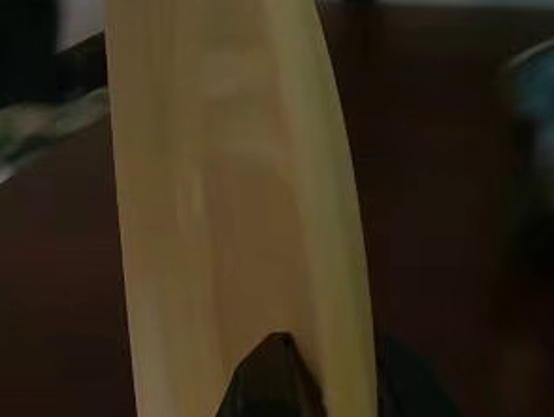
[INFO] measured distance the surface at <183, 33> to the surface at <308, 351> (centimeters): 8.4
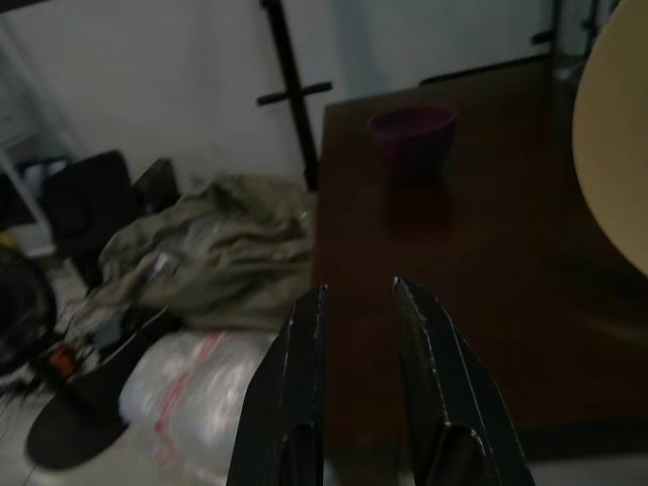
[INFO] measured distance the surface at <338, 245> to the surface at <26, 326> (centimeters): 87.4
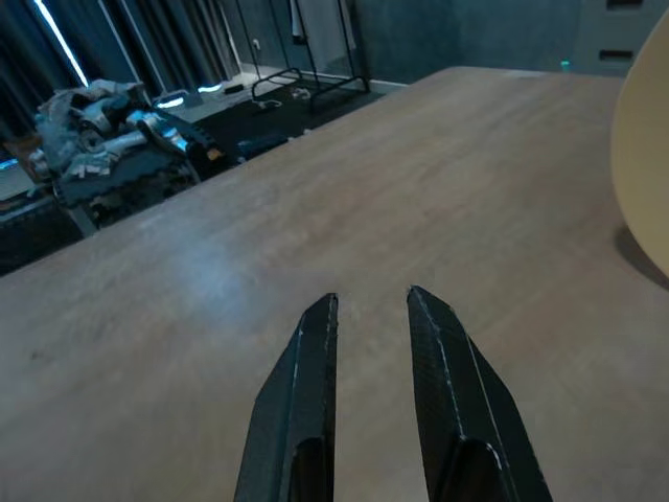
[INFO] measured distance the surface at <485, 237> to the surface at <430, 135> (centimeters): 18.8
